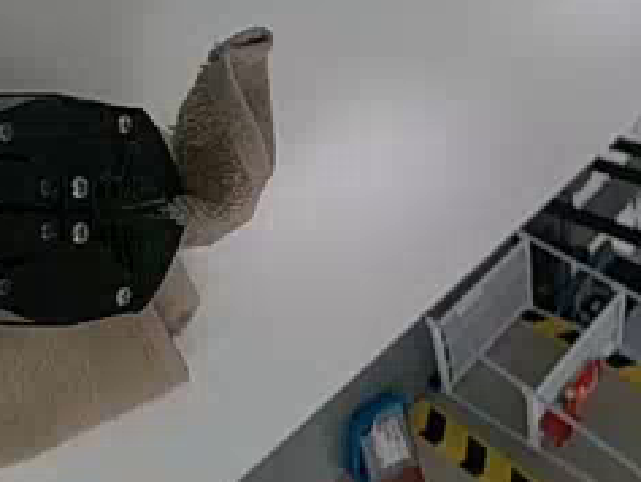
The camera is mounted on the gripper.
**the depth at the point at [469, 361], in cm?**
227.2 cm

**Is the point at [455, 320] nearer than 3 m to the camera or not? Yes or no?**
yes

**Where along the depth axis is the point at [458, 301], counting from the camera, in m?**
2.160 m

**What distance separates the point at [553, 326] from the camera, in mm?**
2342 mm

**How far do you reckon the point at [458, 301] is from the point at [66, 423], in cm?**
194.3 cm

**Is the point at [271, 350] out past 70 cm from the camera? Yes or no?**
no

